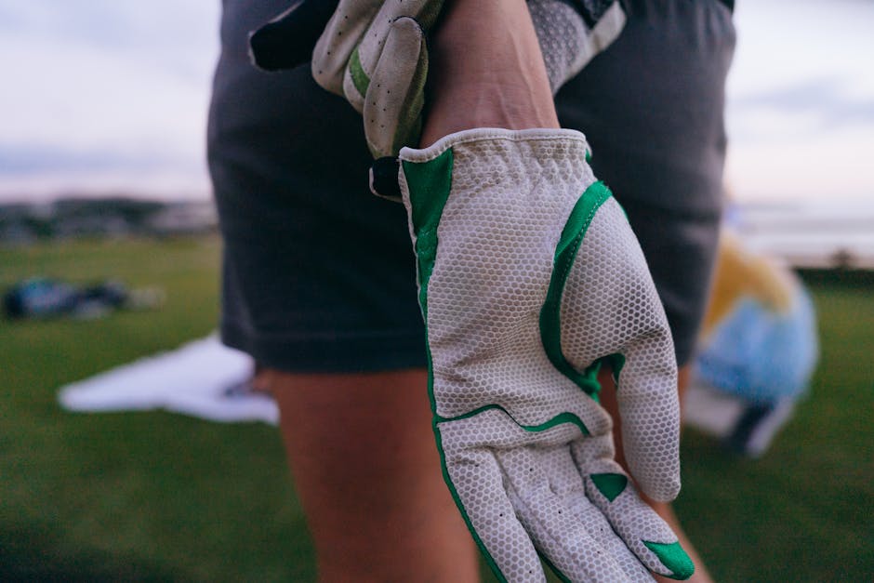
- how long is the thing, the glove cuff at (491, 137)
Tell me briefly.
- 8.0 centimetres or so.
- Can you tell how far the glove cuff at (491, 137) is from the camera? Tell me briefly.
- I'd say 34.1 centimetres.
